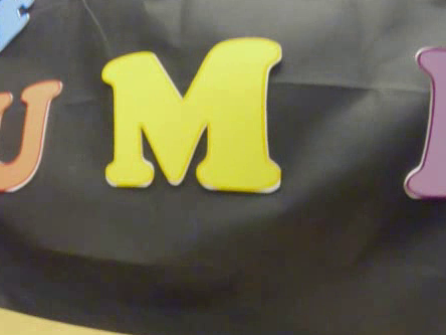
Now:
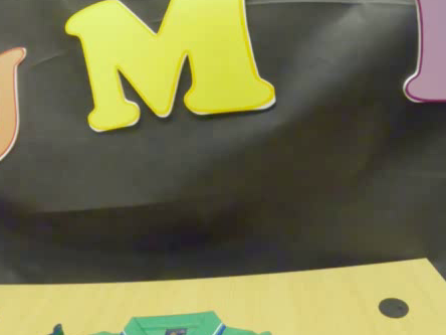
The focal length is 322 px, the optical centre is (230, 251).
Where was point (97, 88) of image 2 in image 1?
[119, 141]
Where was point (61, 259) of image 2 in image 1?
[53, 296]
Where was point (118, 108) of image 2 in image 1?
[134, 166]
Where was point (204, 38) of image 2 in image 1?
[225, 111]
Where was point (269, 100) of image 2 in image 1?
[274, 183]
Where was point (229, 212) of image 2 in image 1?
[219, 284]
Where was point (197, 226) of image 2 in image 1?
[187, 292]
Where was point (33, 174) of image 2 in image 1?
[44, 210]
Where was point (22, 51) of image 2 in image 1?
[58, 86]
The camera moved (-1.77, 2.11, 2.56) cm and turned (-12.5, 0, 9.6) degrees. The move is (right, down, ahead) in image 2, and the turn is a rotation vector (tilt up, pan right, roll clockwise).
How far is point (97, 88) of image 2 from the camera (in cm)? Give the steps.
In image 1: (119, 141)
Lens distortion: too large to triangulate
Depth ≈ 46.9 cm
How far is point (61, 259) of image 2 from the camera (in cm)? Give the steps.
In image 1: (53, 296)
Lens distortion: too large to triangulate
Depth ≈ 70.3 cm
